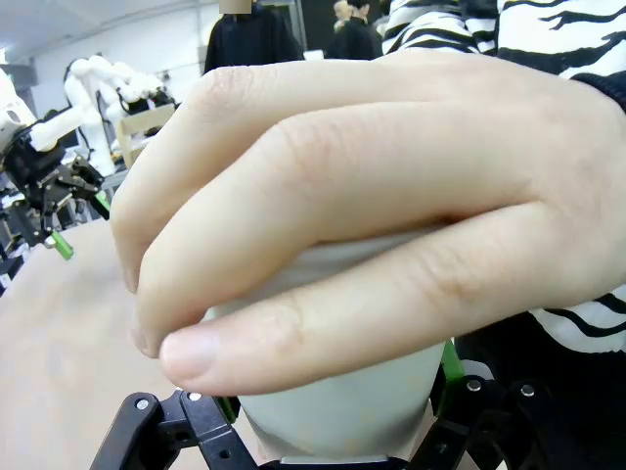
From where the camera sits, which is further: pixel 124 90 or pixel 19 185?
pixel 124 90

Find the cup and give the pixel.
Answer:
[342, 397]

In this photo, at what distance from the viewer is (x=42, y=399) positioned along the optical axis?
0.282 m

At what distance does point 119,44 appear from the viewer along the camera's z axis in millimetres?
4729

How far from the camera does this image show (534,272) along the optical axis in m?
0.056

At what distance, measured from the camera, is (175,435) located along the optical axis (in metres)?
0.090

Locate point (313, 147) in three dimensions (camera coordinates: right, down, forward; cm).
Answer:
(0.0, -1.6, 5.7)

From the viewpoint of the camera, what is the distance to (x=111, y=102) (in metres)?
2.207

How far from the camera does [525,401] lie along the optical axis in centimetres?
8.0

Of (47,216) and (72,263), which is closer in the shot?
(47,216)

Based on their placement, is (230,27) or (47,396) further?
(230,27)

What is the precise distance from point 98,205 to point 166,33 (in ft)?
20.037

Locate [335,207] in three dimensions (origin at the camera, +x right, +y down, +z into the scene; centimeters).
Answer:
(0.4, -0.6, 5.9)

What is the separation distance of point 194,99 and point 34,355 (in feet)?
1.551

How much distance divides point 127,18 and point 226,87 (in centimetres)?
663.6

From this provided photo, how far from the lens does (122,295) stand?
0.454 metres

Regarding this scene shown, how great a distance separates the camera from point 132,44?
481.2cm

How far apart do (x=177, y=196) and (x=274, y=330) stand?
38 millimetres
